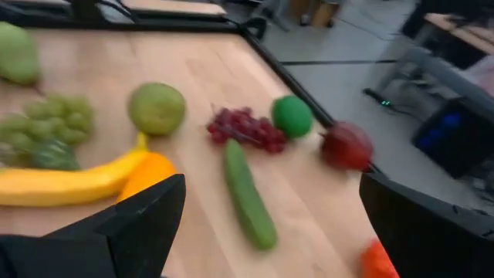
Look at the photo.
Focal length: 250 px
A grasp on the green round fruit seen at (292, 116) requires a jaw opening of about 79 mm.
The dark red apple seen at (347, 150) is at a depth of 394 mm.
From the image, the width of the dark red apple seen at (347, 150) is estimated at 79 mm.
